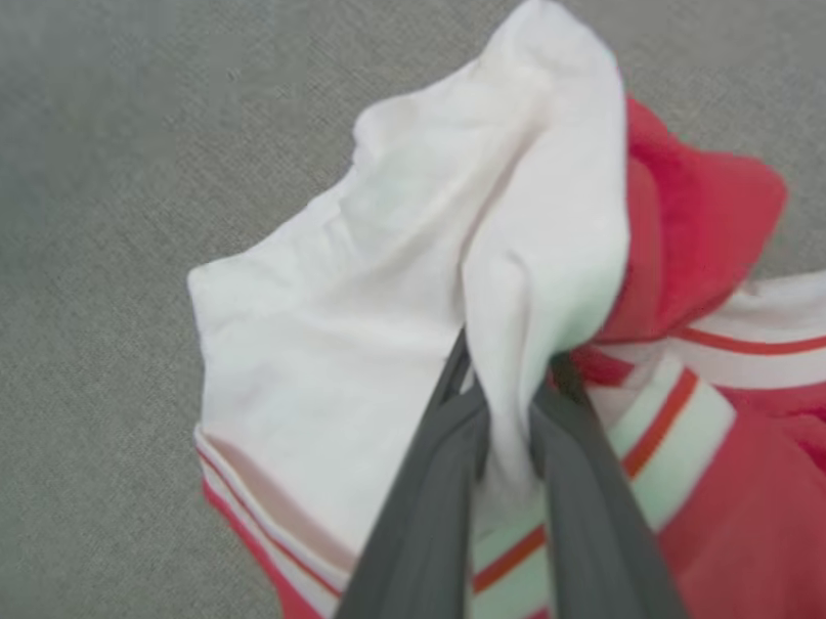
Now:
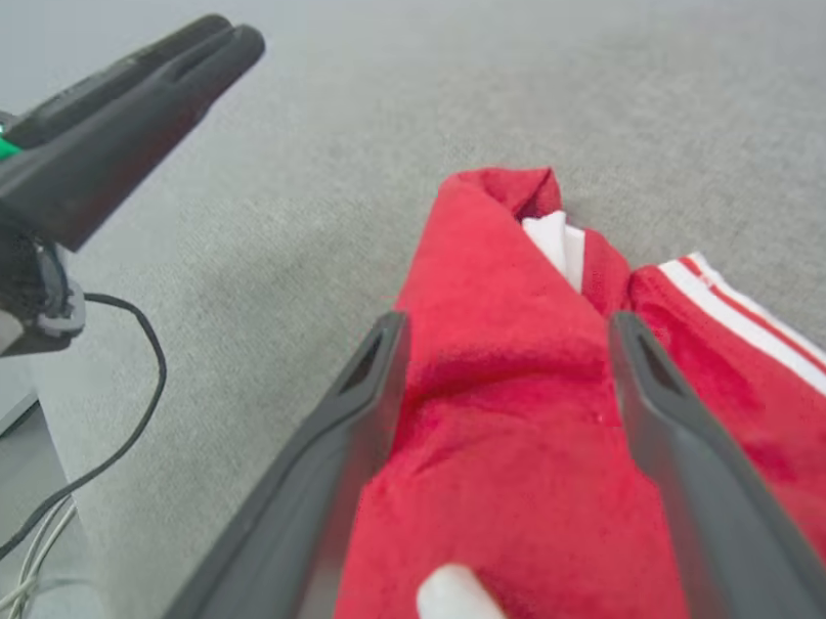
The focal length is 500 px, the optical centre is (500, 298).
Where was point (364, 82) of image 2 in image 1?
out of view
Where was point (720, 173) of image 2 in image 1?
hidden
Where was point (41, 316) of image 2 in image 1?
out of view
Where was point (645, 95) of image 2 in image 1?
out of view
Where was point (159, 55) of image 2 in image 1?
out of view
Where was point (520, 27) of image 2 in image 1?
out of view
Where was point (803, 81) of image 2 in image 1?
out of view
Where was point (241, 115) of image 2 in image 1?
out of view
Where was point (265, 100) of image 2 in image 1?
out of view
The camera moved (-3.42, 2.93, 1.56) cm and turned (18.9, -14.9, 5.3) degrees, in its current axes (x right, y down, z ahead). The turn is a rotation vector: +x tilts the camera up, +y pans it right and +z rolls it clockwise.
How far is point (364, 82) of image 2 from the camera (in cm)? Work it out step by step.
Match in image 1: out of view, so can't triangulate
Depth ≈ 36.4 cm
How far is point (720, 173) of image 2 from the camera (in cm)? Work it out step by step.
Match in image 1: hidden, so can't triangulate
Depth ≈ 21.5 cm
